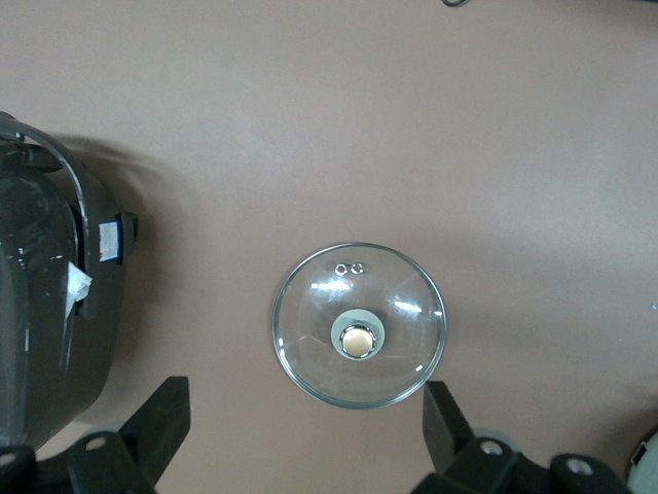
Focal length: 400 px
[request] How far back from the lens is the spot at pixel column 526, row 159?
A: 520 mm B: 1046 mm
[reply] A
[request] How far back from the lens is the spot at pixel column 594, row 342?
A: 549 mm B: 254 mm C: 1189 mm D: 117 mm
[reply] A
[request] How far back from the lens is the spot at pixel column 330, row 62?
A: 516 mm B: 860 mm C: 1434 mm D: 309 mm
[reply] A
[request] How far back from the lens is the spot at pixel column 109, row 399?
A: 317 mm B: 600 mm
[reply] B
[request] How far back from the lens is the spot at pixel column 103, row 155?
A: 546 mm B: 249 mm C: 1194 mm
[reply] A
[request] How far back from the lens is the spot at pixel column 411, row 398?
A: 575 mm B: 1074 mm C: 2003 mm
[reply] A
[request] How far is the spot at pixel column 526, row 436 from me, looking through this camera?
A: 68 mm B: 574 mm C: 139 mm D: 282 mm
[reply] B
